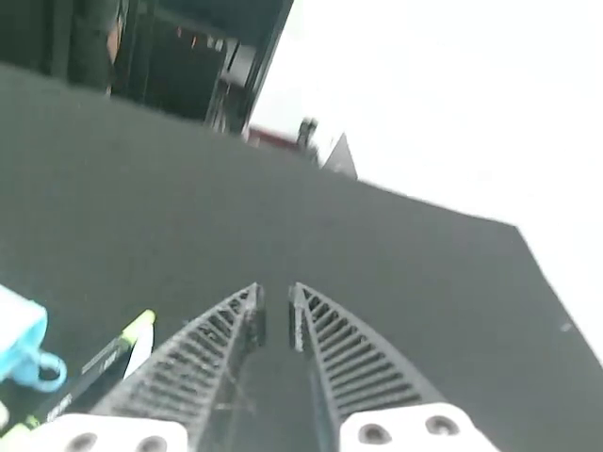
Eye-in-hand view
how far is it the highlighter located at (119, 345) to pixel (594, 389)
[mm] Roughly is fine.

About 442 millimeters

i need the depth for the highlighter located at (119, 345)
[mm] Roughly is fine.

About 276 millimeters

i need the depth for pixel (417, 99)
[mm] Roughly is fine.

About 1544 millimeters

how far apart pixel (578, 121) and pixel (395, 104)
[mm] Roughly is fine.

About 584 millimeters

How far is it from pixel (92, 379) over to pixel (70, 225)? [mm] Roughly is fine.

About 128 millimeters

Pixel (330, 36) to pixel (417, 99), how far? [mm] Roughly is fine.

About 384 millimeters

